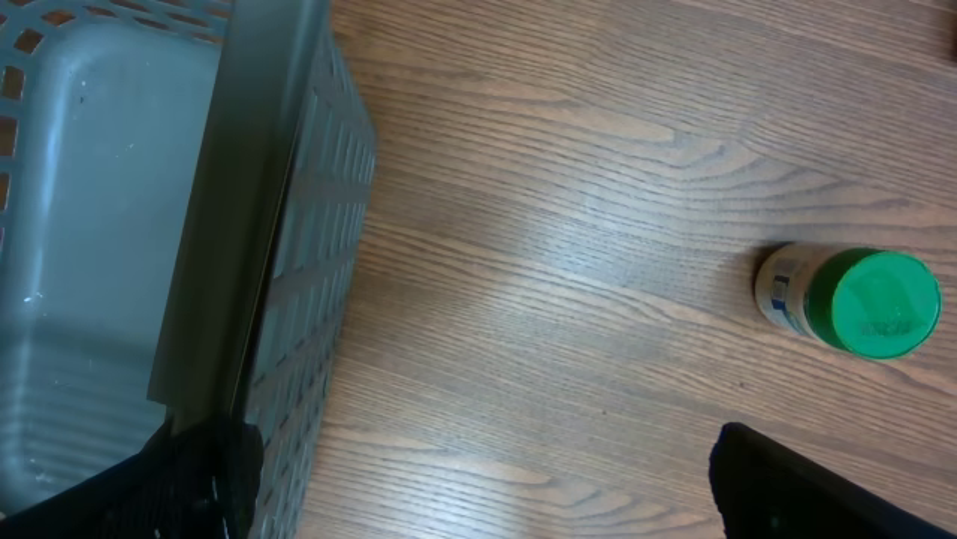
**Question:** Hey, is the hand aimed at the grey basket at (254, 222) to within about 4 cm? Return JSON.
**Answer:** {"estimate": false}

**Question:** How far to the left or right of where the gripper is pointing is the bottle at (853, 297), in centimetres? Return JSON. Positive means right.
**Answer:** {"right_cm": 22.1}

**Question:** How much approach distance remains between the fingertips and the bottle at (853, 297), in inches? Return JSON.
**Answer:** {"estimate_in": 7.1}

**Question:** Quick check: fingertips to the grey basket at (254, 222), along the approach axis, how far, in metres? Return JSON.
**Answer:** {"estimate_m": 0.024}

